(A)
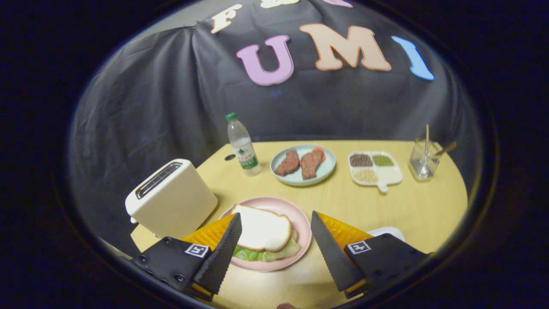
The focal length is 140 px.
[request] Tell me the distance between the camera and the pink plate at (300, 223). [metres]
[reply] About 0.26 metres.
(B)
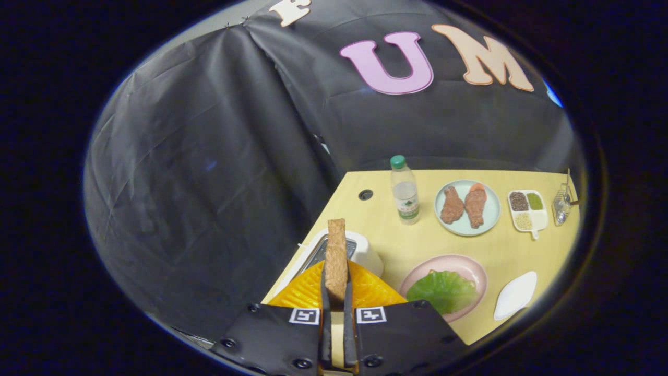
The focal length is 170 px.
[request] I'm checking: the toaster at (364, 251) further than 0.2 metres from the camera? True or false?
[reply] True.
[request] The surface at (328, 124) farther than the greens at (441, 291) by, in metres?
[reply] About 0.44 metres.
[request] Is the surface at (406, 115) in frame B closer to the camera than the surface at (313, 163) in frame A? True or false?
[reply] False.
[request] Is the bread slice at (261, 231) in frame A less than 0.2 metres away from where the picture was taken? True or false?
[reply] False.
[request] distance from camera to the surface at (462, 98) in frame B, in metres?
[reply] About 0.37 metres.
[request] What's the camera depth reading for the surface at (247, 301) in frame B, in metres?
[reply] About 0.58 metres.
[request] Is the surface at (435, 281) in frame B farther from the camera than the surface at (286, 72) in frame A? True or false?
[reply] False.
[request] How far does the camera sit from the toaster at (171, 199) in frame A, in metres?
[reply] About 0.23 metres.
